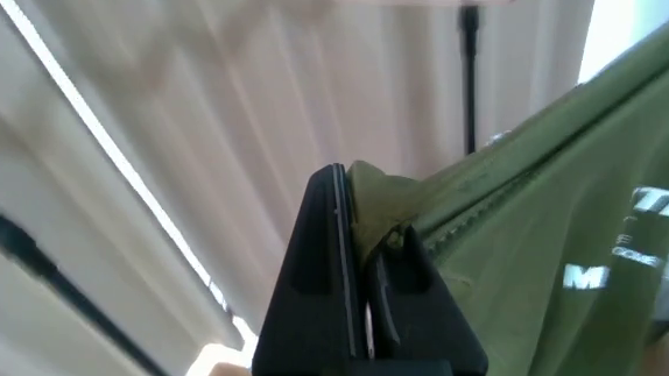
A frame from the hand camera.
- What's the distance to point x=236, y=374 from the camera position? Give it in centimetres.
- 109.1 cm
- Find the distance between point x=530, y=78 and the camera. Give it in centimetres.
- 119.3 cm
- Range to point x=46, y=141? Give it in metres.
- 0.665 m
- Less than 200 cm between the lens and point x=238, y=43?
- yes
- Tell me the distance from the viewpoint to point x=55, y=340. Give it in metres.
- 0.873 m
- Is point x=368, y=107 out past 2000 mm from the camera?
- no
